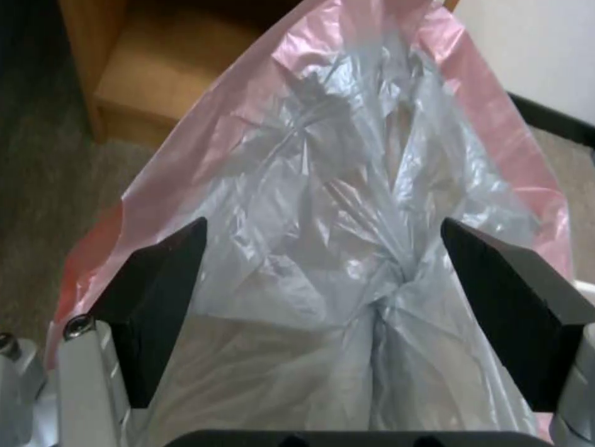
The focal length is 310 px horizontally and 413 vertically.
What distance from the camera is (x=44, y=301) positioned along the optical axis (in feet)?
1.168

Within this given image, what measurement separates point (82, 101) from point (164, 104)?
5.45 inches

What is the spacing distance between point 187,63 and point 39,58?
0.719 feet

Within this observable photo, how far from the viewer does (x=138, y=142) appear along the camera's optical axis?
1.514 ft

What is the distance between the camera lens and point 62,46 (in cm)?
47.8

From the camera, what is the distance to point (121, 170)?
443mm

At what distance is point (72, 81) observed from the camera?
464 millimetres

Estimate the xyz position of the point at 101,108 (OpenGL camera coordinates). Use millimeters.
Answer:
(-271, 119, -421)

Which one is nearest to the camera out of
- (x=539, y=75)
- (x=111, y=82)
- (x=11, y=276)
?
(x=11, y=276)

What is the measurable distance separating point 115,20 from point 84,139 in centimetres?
13.6

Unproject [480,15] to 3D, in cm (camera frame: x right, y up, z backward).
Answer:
(36.7, 31.3, -61.3)

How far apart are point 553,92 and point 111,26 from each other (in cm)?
89.4

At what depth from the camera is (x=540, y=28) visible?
2.020 ft

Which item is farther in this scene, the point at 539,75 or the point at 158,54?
the point at 539,75

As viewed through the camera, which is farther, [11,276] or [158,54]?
[158,54]

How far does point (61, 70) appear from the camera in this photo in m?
0.464

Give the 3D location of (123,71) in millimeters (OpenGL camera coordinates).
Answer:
(-249, 162, -434)

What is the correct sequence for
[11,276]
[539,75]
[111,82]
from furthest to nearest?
[539,75], [111,82], [11,276]

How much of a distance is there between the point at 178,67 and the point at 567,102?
0.852m

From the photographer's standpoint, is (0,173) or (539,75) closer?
(0,173)

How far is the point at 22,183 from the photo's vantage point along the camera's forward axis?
1.292 ft

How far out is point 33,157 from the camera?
410mm

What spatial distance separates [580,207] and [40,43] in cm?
110.4
